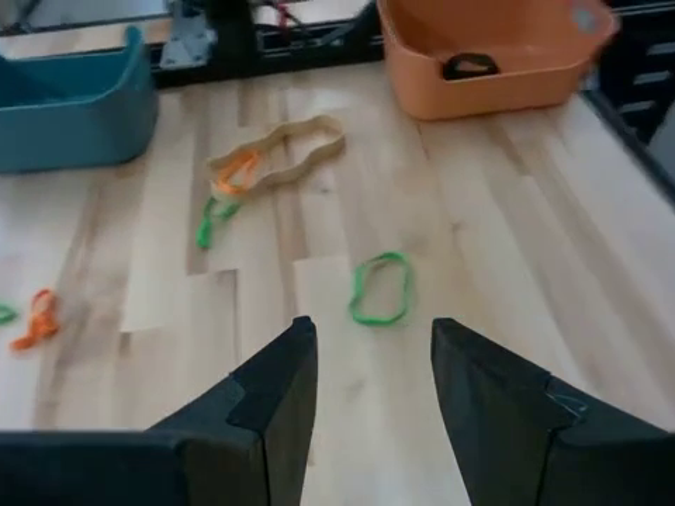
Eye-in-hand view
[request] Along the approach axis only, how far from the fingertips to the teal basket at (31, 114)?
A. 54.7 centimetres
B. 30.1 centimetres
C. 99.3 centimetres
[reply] B. 30.1 centimetres
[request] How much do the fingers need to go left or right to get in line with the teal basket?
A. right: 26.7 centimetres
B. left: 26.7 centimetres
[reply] B. left: 26.7 centimetres
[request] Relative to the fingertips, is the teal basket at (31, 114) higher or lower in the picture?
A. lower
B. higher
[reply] B. higher
